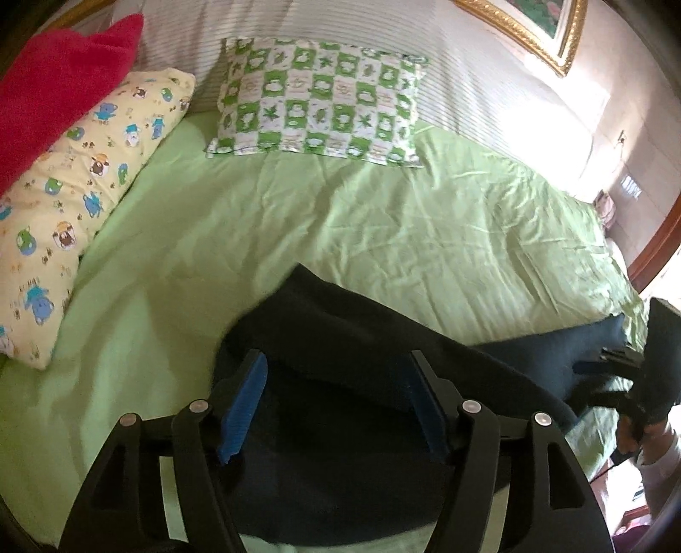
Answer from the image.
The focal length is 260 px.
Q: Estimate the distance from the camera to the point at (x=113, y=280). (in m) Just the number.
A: 0.195
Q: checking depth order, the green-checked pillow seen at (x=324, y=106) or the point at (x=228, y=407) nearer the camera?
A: point at (x=228, y=407)
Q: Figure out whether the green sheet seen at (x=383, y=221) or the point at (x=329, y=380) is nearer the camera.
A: point at (x=329, y=380)
